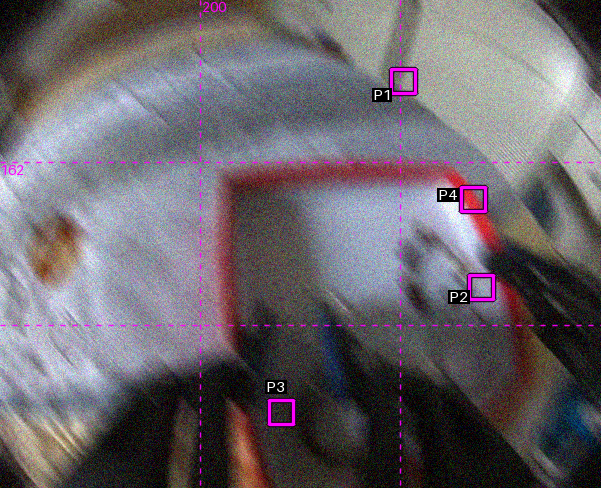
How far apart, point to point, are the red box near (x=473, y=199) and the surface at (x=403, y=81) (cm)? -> About 124.3 cm.
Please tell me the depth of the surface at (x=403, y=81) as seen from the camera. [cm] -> About 90.9 cm.
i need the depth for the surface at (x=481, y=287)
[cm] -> About 15.7 cm.
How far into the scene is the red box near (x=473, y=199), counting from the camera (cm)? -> About 15.7 cm.
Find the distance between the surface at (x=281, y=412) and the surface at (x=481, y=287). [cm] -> About 19.2 cm.
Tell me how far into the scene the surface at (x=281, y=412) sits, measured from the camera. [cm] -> About 11.1 cm.
